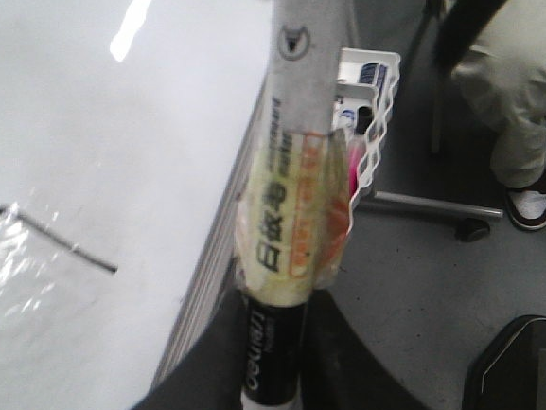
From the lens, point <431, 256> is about 43 in away.
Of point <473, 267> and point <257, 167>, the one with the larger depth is point <473, 267>.
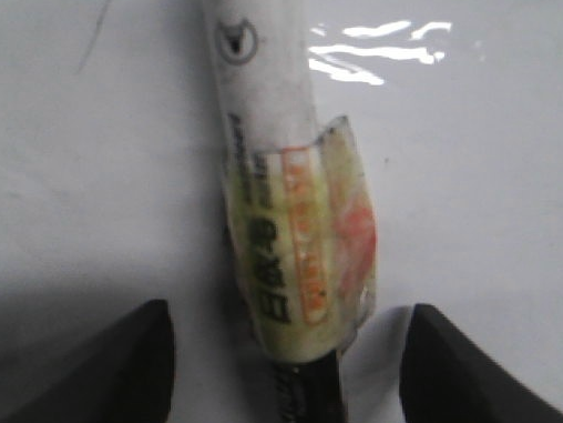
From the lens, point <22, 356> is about 5 in away.
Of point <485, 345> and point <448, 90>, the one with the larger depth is point <485, 345>.
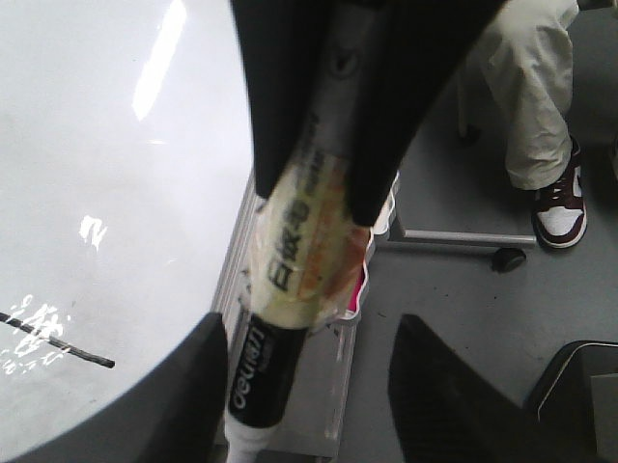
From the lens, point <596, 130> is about 47 in away.
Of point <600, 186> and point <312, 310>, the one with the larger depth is point <600, 186>.
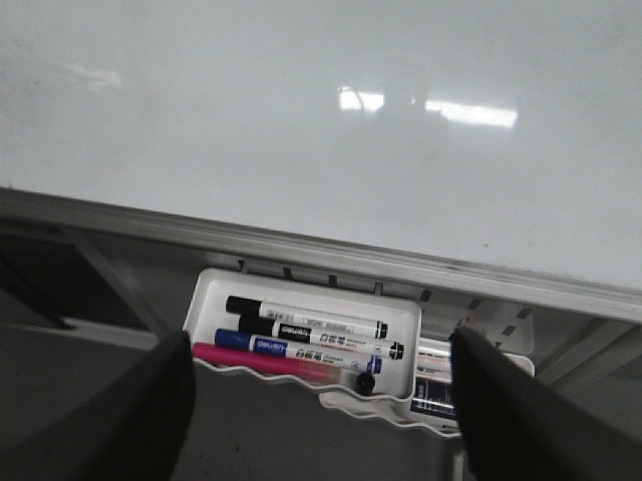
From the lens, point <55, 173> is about 12 in away.
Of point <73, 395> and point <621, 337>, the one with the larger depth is point <73, 395>.
